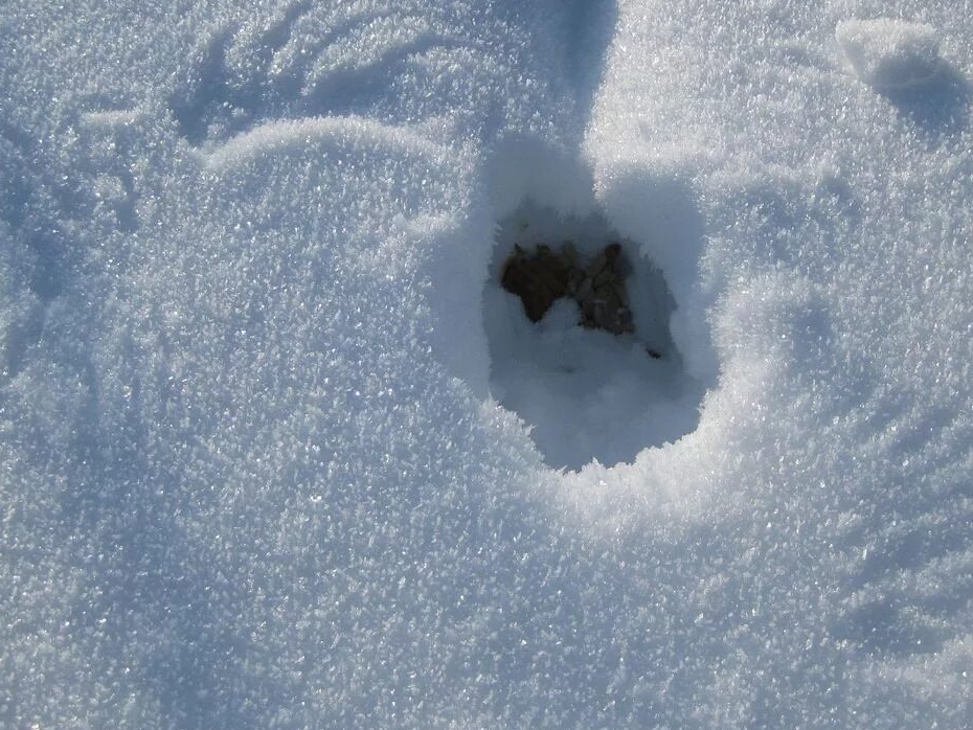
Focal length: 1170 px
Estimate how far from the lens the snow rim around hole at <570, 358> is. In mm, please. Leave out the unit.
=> 556
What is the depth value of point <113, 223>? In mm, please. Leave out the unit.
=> 516
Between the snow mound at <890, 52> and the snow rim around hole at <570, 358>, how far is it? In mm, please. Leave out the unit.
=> 204
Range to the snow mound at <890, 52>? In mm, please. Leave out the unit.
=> 535
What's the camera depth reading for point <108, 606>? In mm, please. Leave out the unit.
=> 483
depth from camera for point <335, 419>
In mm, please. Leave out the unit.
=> 496
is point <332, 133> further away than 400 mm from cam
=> Yep.
